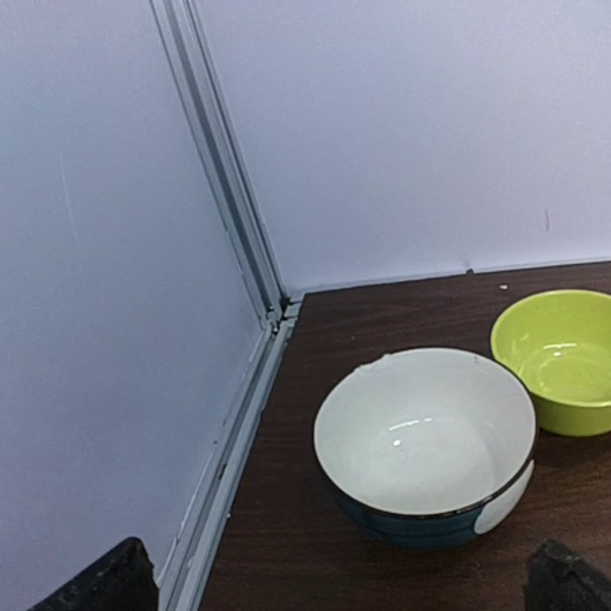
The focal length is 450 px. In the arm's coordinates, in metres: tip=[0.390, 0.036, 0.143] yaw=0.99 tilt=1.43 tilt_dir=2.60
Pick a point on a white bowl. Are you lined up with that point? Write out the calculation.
White bowl: at (425, 444)
Spot straight below the gripper: below the picture
Gap right in the picture ≈ 0.027 m
Gap up in the picture ≈ 0.128 m
Picture right, in the arm's axes = (cos(yaw), sin(yaw)) = (cos(0.99), sin(0.99)) = (0.549, 0.836)
Picture up, in the arm's axes = (-sin(yaw), cos(yaw)) = (-0.836, 0.549)
Move = gap right × picture right + gap up × picture up = 0.027 × (0.549, 0.836) + 0.128 × (-0.836, 0.549) = (-0.092, 0.093) m
Target = tip + move = (0.390, 0.036) + (-0.092, 0.093) = (0.298, 0.129) m
Length of the move = √((-0.092)² + 0.093²) = 0.131 m
Lined up (within 0.02 m)? 0.131 ≥ 0.02, so no
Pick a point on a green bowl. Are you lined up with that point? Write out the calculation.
Green bowl: at (580, 357)
Spot straight below the gripper: below the picture
Gap right in the picture ≈ 0.149 m
Gap up in the picture ≈ 0.187 m
Picture right, in the arm's axes = (cos(yaw), sin(yaw)) = (cos(0.99), sin(0.99)) = (0.549, 0.836)
Picture up, in the arm's axes = (-sin(yaw), cos(yaw)) = (-0.836, 0.549)
Move = gap right × picture right + gap up × picture up = 0.149 × (0.549, 0.836) + 0.187 × (-0.836, 0.549) = (-0.075, 0.227) m
Target = tip + move = (0.390, 0.036) + (-0.075, 0.227) = (0.315, 0.263) m
Length of the move = √((-0.075)² + 0.227²) = 0.239 m
Lined up (within 0.02 m)? 0.239 ≥ 0.02, so no
